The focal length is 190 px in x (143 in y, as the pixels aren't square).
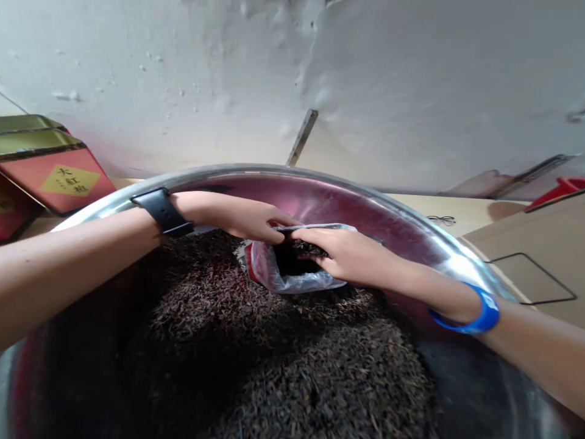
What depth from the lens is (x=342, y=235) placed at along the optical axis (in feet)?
0.735

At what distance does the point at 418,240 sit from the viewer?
39.5 cm

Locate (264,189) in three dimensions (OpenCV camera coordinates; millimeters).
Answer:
(-67, -91, 440)

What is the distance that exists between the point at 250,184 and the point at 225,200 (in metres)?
0.243

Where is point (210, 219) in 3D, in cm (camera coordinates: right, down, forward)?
(-7.7, 0.0, 17.2)

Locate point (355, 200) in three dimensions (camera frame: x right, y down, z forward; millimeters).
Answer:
(138, -57, 448)

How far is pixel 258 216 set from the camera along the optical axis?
20.7cm

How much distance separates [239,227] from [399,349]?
289 millimetres

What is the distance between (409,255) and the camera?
41.1 centimetres

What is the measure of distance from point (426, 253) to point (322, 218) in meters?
0.230

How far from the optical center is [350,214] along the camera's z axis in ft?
1.572

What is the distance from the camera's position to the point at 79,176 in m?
0.339

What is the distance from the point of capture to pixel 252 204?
0.690 feet

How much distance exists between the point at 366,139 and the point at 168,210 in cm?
64.8

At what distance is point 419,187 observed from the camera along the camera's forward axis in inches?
35.88

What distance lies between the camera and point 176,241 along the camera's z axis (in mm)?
344
